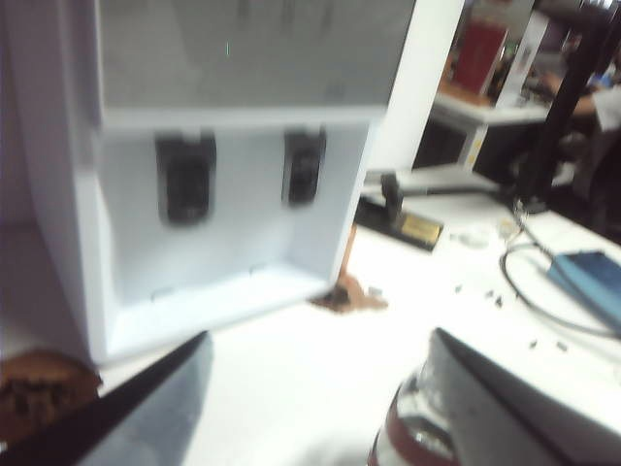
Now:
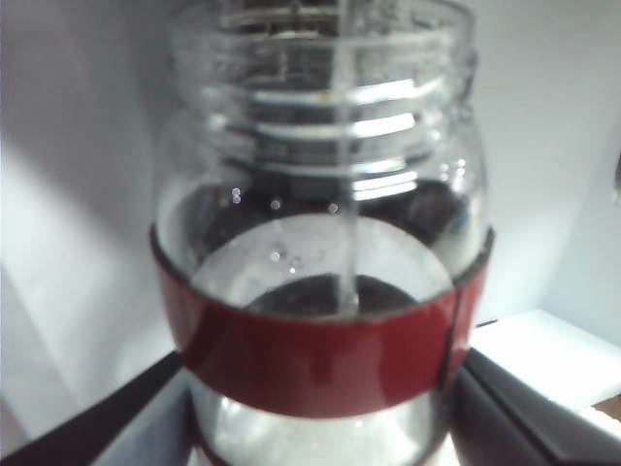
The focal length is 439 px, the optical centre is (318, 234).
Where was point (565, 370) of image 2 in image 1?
[280, 289]
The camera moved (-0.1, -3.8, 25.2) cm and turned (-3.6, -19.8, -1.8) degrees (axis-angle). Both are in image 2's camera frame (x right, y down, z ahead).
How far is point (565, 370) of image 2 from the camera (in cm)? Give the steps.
Same point in image 1: (280, 289)
Lens distortion: small
With the camera's turn undone = (280, 289) rotated by (3.6, 19.8, 1.8) degrees = (433, 263)
Disparity in x = 433 - 565 = -132 px
Pixels from centre = 433 - 318 = 115 px
Depth = (focal length · move right - pixels from centre · move ahead) / disparity = (439 · (-0.1) - 115 · 25.2) / (-132) = (-43.9 - 2898) / (-132) = -2941.9 / (-132) = 22.3 cm
